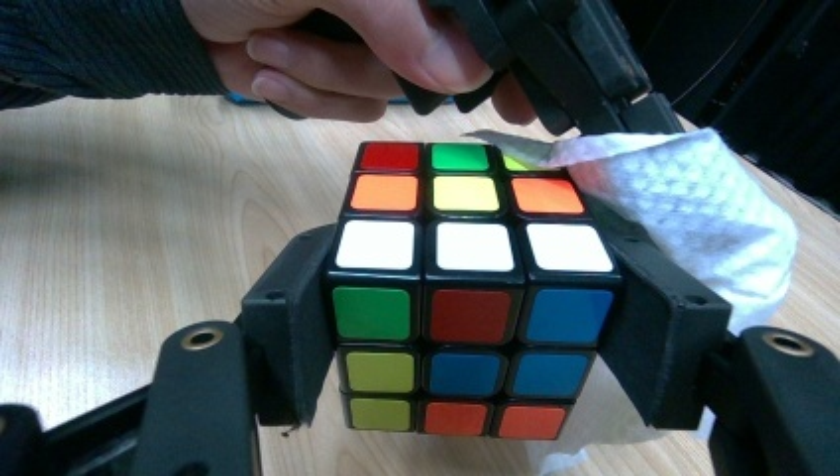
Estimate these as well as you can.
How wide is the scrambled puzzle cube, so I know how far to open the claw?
Maybe 4.9 centimeters.
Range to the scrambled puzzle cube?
Close to 7.0 centimeters.
